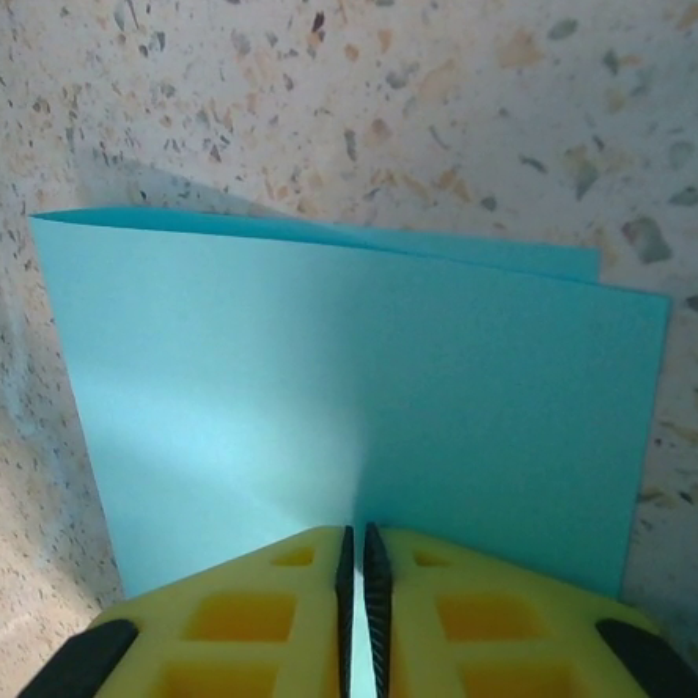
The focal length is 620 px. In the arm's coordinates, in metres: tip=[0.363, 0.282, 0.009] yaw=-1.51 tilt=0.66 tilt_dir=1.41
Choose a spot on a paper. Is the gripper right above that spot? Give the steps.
Paper: pixel (274, 387)
Going straight down, the gripper lands at: (364, 554)
Gap right in the image ≈ -0.015 m
Gap up in the image ≈ 0.024 m
Image right, in the arm's axes = (cos(yaw), sin(yaw)) = (cos(-1.51), sin(-1.51)) = (0.061, -0.998)
Image up, in the arm's axes = (-sin(yaw), cos(yaw)) = (0.998, 0.061)
Move = gap right × image right + gap up × image up = -0.015 × (0.061, -0.998) + 0.024 × (0.998, 0.061) = (0.023, 0.016) m
Target = tip + move = (0.363, 0.282) + (0.023, 0.016) = (0.386, 0.298) m
Length of the move = √(0.023² + 0.016²) = 0.028 m
Lined up (within 0.02 m)? 0.028 ≥ 0.02, so no
